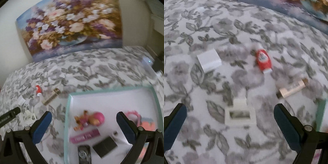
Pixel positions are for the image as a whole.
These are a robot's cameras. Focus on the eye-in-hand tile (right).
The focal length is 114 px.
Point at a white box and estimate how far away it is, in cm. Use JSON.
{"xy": [208, 60], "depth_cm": 23.1}
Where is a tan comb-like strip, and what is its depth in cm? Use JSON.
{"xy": [293, 88], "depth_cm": 20.3}
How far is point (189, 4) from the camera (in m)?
0.40
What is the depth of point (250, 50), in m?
0.27
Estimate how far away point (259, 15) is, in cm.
33.8
